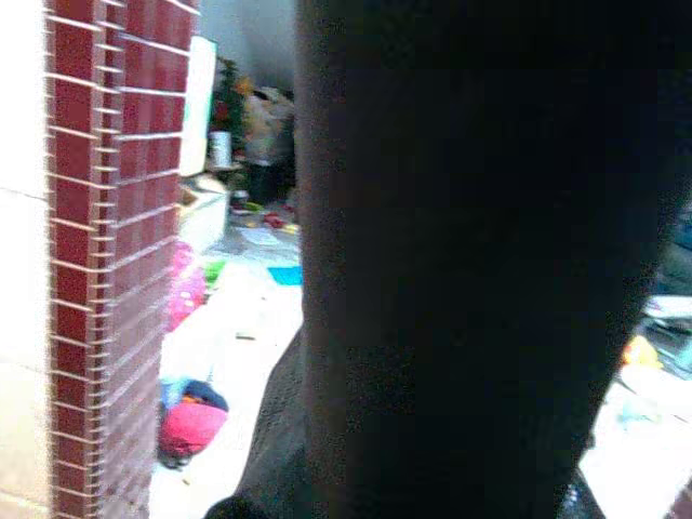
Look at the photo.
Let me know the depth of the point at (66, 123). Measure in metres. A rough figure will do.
~0.43m
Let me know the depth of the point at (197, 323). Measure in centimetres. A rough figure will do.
~93cm
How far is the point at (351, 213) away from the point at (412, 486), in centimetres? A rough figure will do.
~5cm
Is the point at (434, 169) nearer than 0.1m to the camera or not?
yes
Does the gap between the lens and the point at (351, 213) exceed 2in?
yes
